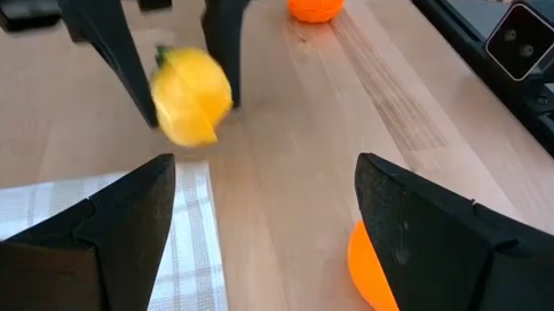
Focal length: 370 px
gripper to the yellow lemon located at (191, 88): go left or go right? left
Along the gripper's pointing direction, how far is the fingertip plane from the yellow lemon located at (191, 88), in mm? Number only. 82
